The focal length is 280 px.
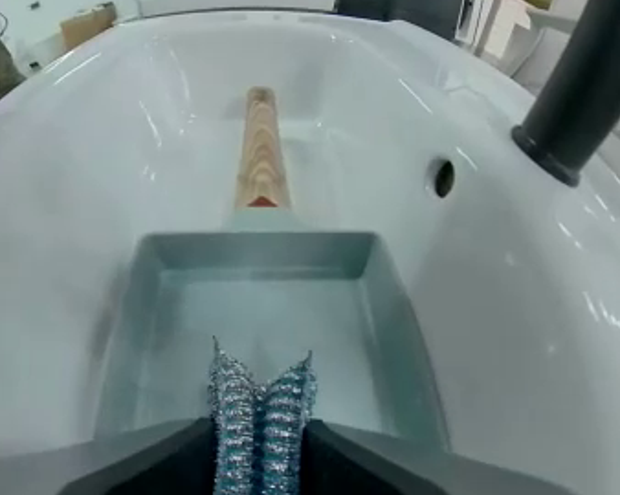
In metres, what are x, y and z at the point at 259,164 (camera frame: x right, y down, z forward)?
(-0.036, -0.062, 0.201)

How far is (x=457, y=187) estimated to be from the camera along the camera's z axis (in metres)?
0.143

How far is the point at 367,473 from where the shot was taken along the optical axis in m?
0.060

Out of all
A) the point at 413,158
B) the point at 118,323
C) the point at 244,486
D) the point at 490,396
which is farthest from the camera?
the point at 413,158

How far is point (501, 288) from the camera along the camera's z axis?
11.3cm

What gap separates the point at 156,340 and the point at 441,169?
0.200 metres

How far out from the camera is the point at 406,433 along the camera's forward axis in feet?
0.457

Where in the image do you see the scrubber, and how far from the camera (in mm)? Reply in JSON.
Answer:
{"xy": [255, 402], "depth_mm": 92}

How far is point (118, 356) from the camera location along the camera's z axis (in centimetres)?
12.8

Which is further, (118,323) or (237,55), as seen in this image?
(237,55)

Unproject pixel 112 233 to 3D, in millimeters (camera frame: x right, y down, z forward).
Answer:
(-142, -14, 173)

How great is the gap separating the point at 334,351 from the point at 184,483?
0.121 m

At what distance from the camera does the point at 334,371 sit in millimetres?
162

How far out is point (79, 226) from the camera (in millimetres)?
148

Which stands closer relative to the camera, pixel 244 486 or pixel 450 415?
pixel 244 486

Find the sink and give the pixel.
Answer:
(8,242)

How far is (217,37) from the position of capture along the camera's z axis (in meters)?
0.259

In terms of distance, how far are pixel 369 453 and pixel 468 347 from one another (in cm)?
8.2

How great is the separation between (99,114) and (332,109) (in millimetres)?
230
